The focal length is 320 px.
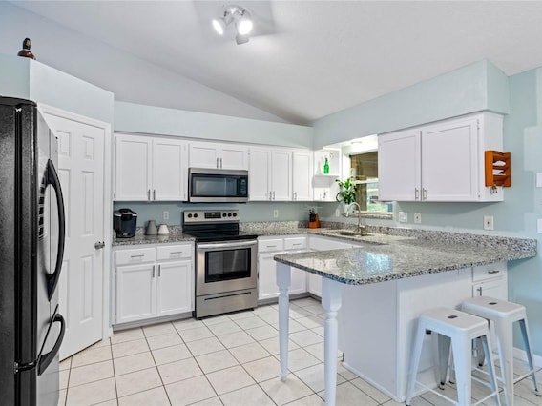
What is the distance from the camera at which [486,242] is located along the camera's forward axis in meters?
2.82

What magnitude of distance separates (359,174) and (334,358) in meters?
3.06

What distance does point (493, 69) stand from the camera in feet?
8.54

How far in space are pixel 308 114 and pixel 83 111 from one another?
2.73 meters

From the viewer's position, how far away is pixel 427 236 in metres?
3.31

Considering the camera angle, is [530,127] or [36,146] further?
[530,127]

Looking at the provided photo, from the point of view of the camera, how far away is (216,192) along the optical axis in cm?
388

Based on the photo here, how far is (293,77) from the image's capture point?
358 cm

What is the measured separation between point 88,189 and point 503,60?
11.7 ft

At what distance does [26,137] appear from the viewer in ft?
3.55

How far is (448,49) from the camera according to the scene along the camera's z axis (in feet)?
8.40

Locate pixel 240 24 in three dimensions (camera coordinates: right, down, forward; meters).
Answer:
(-0.24, -1.40, 2.53)

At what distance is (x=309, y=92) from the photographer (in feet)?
12.6

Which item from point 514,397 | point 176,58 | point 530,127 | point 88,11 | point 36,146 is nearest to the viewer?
point 36,146

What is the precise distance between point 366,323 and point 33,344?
1927mm

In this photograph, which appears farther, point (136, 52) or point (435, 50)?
point (136, 52)

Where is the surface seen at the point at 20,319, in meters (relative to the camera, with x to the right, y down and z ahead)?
(-0.84, 0.39, 1.08)

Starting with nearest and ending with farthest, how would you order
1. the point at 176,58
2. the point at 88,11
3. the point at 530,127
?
the point at 530,127 → the point at 88,11 → the point at 176,58

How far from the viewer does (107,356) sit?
2.66 meters

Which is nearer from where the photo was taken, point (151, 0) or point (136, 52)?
point (151, 0)

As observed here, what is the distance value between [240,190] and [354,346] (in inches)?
88.3

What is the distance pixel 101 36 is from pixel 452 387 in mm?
4626

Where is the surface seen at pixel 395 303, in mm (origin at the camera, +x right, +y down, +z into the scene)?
(781, 632, 2030)
